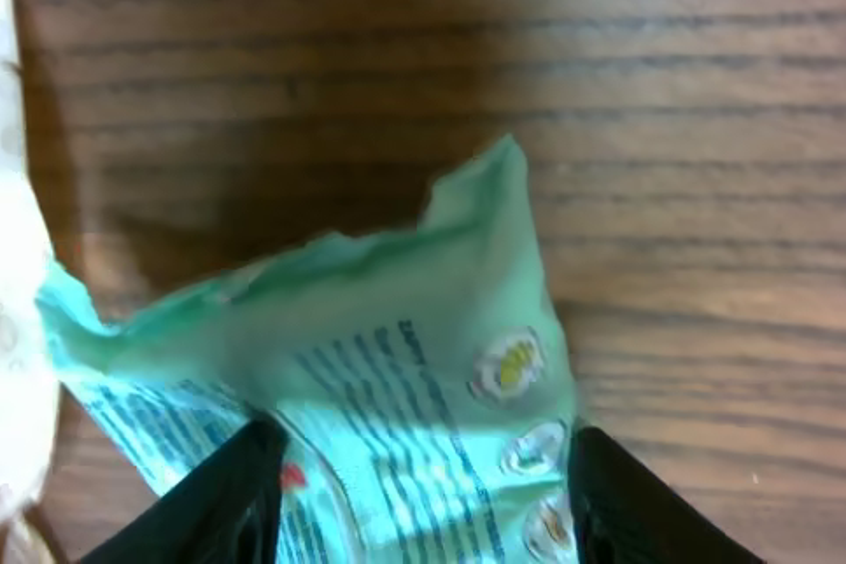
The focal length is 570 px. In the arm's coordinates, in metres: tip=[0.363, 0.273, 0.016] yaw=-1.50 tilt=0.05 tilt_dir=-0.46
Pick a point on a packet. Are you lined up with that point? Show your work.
Packet: pixel (380, 337)
Spot straight below the gripper: (437, 383)
Error right in the picture ≈ -0.008 m
Error up in the picture ≈ 0.025 m
Picture right, in the arm's axes = (cos(yaw), sin(yaw)) = (cos(-1.50), sin(-1.50)) = (0.071, -0.997)
Picture up, in the arm's axes = (-sin(yaw), cos(yaw)) = (0.997, 0.071)
Move = error right × picture right + error up × picture up = -0.008 × (0.071, -0.997) + 0.025 × (0.997, 0.071) = (0.024, 0.010) m
Target = tip + move = (0.363, 0.273) + (0.024, 0.010) = (0.387, 0.283) m
Distance to move = √(0.024² + 0.010²) = 0.026 m
Lined up (within 0.02 m)? 0.026 ≥ 0.02, so no
